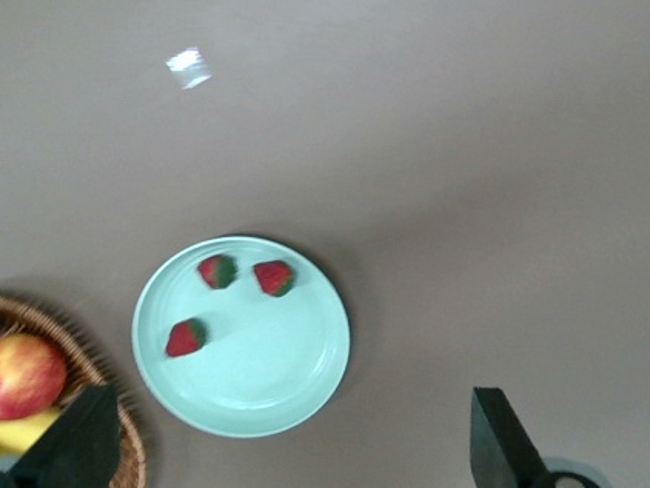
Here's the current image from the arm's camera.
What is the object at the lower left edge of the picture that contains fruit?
A wicker basket
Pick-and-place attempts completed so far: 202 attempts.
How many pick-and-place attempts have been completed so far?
202 attempts
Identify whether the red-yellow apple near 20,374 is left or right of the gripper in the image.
Left
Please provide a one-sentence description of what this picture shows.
The picture shows a turquoise plate holding three strawberries on a plain greyish surface, with part of a wicker basket of fruit at the left and dark gripper fingers at the lower edge.
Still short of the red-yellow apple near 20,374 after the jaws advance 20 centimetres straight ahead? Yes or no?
Yes
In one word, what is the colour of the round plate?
Turquoise
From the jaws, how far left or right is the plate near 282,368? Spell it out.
Four centimetres to the left
